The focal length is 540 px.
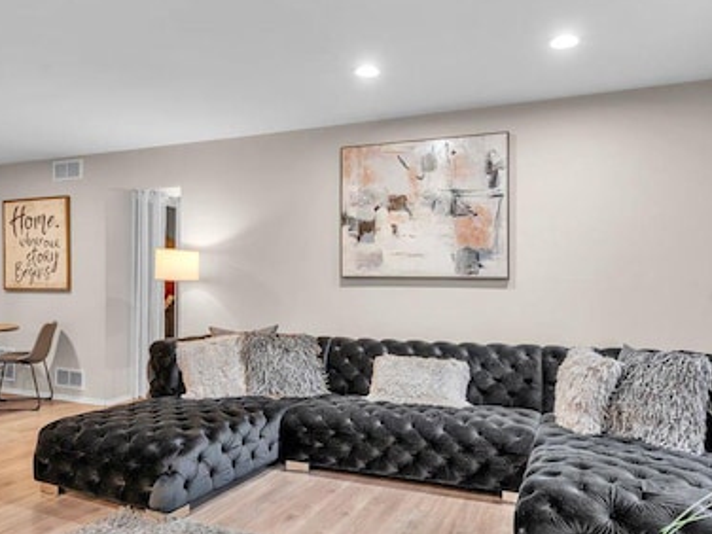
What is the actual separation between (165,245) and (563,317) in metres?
4.55

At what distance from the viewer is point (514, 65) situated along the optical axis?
330 centimetres

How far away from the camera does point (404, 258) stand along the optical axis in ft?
13.8

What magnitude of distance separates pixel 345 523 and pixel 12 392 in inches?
188

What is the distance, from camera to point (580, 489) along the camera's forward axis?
210cm

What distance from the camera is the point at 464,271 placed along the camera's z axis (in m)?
4.03

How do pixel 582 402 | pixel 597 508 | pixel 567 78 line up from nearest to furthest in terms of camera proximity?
pixel 597 508, pixel 582 402, pixel 567 78

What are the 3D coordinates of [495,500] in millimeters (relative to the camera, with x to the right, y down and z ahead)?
(804, 1356, 3102)

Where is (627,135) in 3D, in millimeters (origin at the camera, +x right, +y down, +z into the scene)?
(1814, -873, 3686)

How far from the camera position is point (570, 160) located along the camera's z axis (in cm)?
381

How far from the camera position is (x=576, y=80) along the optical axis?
3533 millimetres

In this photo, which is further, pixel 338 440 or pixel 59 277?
pixel 59 277

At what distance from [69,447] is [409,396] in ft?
6.85

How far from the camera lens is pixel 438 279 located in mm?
4135

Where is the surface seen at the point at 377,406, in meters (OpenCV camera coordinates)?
(0.14, 0.92, 3.53)

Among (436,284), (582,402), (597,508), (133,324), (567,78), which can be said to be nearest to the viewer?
(597,508)

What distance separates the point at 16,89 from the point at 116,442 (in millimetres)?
2503

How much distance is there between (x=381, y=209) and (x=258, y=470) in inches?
83.5

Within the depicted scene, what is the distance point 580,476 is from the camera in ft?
7.20

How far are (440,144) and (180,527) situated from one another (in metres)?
3.06

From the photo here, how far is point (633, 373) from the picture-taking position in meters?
2.91

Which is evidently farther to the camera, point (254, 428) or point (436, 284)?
point (436, 284)

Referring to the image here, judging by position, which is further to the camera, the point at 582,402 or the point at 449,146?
the point at 449,146
